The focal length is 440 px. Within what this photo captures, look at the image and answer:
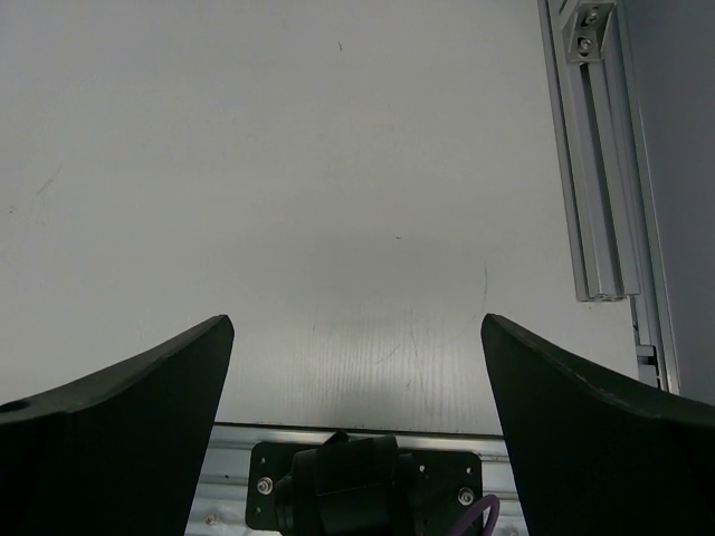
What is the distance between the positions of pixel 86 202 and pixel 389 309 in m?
0.340

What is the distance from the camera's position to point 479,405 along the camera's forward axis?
1.290 ft

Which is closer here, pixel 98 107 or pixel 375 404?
pixel 375 404

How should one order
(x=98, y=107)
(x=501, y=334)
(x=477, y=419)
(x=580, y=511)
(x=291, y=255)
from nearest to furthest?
1. (x=580, y=511)
2. (x=501, y=334)
3. (x=477, y=419)
4. (x=291, y=255)
5. (x=98, y=107)

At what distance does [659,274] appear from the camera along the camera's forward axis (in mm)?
419

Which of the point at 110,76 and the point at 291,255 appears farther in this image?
the point at 110,76

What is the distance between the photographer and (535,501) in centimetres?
10.7

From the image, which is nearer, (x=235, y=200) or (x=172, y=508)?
(x=172, y=508)

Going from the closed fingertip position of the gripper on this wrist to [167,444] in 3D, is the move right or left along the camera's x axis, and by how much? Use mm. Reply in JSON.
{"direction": "left", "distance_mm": 44}

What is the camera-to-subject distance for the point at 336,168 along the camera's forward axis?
1.506ft

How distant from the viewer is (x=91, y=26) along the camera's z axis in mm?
521

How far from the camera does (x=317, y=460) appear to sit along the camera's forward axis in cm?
26.0

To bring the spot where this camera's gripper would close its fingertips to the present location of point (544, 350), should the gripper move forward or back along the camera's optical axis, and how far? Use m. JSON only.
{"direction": "back", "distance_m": 0.042}

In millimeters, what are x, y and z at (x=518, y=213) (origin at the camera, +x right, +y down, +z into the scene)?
(162, -60, 439)

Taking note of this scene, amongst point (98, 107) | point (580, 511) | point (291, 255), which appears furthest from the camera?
point (98, 107)

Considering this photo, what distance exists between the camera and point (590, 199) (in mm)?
403

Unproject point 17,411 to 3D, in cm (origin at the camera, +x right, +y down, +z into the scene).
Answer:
(-5.6, 2.2, 7.0)

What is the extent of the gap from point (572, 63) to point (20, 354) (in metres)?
0.622

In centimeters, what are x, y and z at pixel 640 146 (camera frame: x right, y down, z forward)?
(29.1, -13.1, 44.5)

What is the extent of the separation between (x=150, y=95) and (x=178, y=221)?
163 millimetres

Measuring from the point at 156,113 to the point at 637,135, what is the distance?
1.699 ft

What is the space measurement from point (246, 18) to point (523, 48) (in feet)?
1.068

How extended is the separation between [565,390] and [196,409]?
0.093 metres

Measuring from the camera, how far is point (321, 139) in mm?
469

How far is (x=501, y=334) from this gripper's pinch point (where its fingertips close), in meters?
0.048

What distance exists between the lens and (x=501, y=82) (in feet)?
1.573

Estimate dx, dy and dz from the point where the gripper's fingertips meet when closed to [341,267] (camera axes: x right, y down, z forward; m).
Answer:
(-0.016, -0.024, 0.281)
